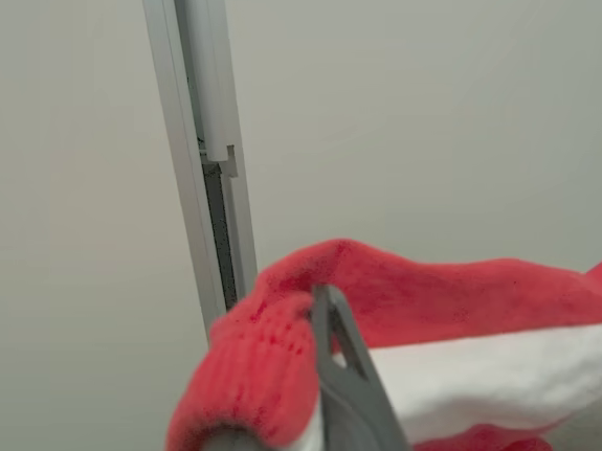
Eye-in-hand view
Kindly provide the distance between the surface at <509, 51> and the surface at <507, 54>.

That's roughly 0.5 centimeters.

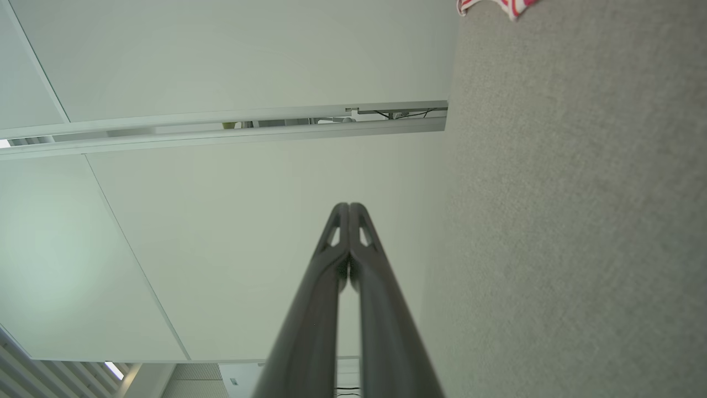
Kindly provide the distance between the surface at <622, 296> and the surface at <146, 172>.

That's roughly 94.8 centimeters.

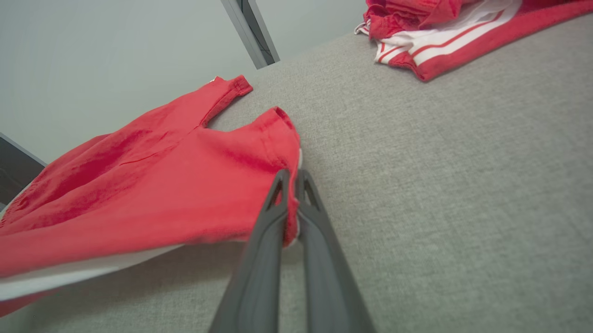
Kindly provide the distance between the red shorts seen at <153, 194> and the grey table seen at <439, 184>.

That's roughly 20.4 centimeters.

